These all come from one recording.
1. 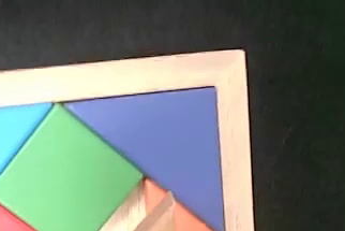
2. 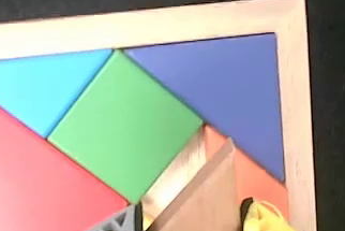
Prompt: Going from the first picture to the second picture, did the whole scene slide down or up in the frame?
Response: up

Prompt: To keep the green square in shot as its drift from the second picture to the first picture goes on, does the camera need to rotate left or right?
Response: left

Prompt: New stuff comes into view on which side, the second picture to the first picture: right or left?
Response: right

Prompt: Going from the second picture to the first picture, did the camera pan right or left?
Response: right

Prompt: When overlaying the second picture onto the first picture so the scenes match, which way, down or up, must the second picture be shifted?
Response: down

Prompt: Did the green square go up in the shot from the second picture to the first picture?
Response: no

